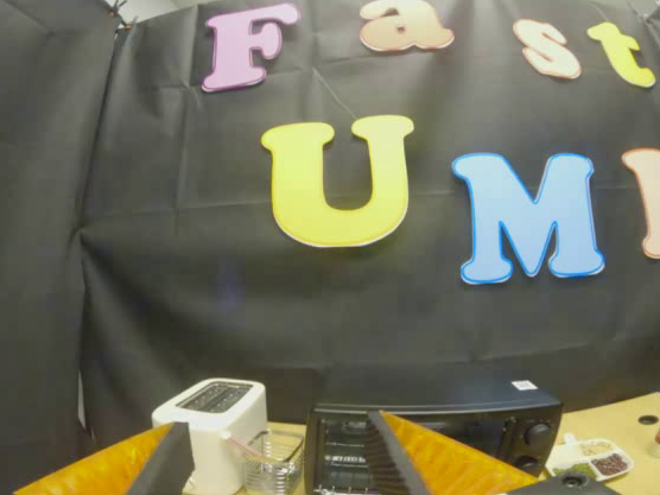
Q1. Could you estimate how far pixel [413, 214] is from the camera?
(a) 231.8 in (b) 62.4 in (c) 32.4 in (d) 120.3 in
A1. c

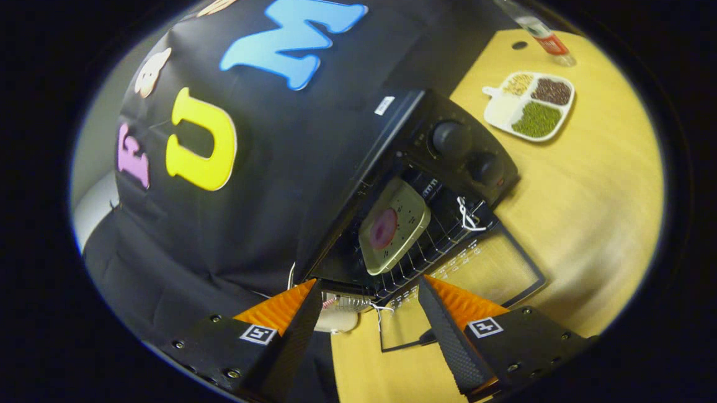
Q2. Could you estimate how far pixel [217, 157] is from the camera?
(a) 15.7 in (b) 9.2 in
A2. a

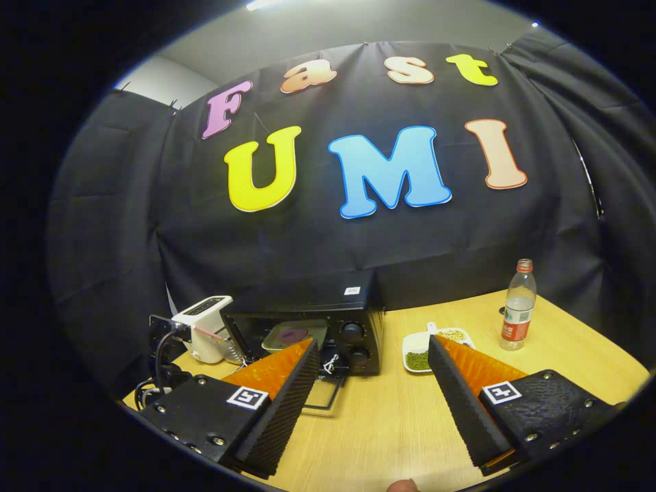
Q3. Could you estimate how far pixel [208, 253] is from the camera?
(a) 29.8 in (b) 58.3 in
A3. a

